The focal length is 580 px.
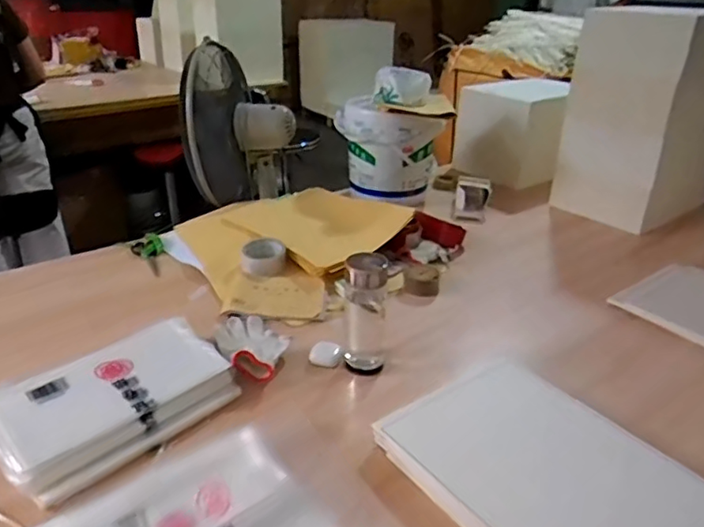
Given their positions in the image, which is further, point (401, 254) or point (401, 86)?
point (401, 86)

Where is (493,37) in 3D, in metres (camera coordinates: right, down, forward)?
(0.572, -0.916, 2.357)

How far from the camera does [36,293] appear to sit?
1.188 meters

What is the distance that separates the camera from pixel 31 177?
2291 millimetres

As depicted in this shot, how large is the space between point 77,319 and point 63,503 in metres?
0.509

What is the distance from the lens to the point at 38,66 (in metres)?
2.136

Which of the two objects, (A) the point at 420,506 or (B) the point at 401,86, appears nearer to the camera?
(A) the point at 420,506

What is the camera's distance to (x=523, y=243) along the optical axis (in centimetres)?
144.8

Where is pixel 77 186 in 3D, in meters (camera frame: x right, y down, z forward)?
(-1.262, -0.354, 2.693)

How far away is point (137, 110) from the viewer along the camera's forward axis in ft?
8.213

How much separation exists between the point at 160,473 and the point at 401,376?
0.391 meters

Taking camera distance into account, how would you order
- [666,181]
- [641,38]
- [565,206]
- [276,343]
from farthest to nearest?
[565,206] → [666,181] → [641,38] → [276,343]

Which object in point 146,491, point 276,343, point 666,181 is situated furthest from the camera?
point 666,181

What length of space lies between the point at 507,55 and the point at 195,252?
161.1cm

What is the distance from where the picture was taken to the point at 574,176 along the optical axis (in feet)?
4.819

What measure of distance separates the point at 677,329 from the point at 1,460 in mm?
1055

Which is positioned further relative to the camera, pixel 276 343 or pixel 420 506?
pixel 276 343

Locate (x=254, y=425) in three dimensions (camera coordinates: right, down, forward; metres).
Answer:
(-0.130, 0.217, 0.781)

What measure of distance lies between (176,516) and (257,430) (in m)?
0.144

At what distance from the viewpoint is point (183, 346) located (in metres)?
0.888

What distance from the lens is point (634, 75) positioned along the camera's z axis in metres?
1.249

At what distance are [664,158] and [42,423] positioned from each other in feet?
4.425

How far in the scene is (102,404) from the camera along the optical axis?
791 mm
